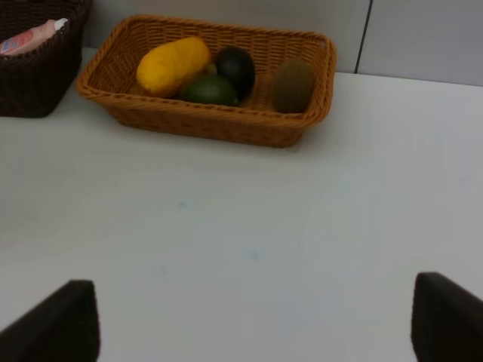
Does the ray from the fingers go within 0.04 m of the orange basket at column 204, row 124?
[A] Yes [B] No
B
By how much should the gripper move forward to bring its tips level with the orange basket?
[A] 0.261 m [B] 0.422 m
B
